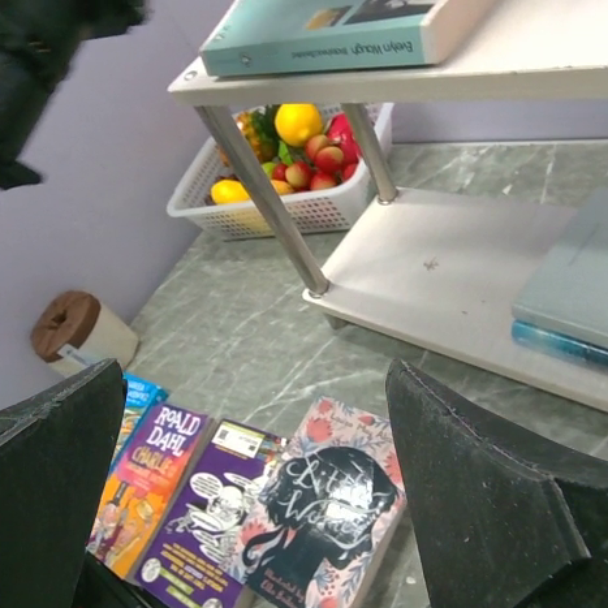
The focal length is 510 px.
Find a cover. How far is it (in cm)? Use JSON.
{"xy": [315, 527], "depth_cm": 46.7}
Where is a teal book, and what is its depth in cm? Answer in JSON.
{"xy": [263, 35], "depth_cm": 33.3}
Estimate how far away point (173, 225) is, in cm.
94.3
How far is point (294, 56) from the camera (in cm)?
31.7
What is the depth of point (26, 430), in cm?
9.2
